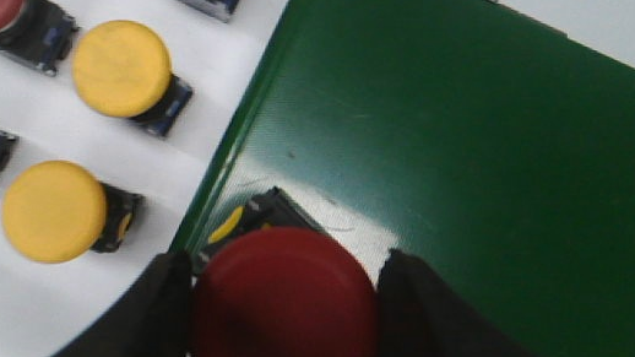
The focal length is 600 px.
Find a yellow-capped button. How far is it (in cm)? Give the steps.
Pixel: (55, 203)
Endpoints: (3, 211), (106, 211)
Apparent size = 106 − 3 = 103 px
True size ≈ 3.7 cm
Distance = focal length × true size / apparent size = 600 × 3.7 / 103 = 21.6 cm
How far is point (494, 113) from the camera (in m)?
0.246
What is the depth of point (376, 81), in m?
0.244
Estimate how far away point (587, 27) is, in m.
0.325
